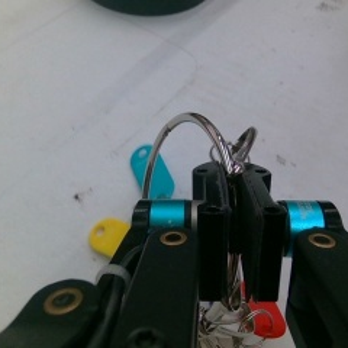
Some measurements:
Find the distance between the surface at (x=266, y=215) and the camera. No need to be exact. 78 mm
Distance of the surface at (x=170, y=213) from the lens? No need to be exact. 87 mm
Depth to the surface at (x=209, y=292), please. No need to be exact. 85 mm
